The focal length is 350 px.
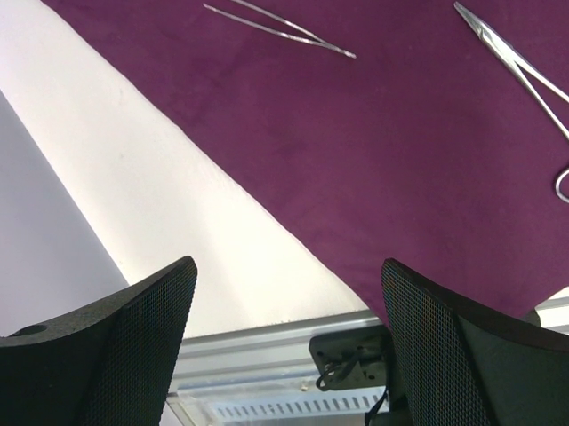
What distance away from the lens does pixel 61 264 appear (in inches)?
13.75

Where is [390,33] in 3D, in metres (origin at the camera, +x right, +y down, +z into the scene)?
(0.062, -0.113, 0.213)

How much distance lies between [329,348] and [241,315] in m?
0.094

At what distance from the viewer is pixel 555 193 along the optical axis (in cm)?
23.8

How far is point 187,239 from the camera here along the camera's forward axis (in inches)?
12.45

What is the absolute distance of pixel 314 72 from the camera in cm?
23.1

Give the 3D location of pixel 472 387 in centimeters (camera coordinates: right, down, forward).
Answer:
(3.9, 3.7, 7.4)

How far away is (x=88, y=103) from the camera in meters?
0.271

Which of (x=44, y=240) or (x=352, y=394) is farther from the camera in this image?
(x=352, y=394)

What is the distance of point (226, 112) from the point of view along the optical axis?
253 mm

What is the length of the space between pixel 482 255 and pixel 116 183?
1.017 ft

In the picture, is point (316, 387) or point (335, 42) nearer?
point (335, 42)

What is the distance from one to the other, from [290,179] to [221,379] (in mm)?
264

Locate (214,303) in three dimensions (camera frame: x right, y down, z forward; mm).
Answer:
(-76, 88, 347)

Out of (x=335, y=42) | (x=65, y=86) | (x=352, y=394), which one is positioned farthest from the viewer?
(x=352, y=394)

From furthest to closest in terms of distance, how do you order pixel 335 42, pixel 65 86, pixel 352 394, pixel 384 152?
pixel 352 394
pixel 65 86
pixel 384 152
pixel 335 42

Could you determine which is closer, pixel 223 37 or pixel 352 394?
pixel 223 37

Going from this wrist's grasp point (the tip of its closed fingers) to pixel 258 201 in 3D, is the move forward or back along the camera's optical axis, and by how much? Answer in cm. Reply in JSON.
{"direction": "forward", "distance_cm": 13.3}

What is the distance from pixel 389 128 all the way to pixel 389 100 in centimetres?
1.8

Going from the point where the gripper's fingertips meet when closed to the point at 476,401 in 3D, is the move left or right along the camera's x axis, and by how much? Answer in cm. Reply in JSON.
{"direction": "right", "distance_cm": 4.0}

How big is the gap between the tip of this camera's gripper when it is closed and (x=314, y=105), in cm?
13.5

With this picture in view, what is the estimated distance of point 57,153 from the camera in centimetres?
29.9

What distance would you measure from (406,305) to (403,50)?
0.171 meters

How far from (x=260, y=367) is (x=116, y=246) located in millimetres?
198

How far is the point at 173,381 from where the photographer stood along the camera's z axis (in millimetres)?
415

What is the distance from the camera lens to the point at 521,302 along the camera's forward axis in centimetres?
27.9

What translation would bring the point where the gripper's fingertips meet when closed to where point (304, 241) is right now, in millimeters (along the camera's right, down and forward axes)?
(13, 2, 142)
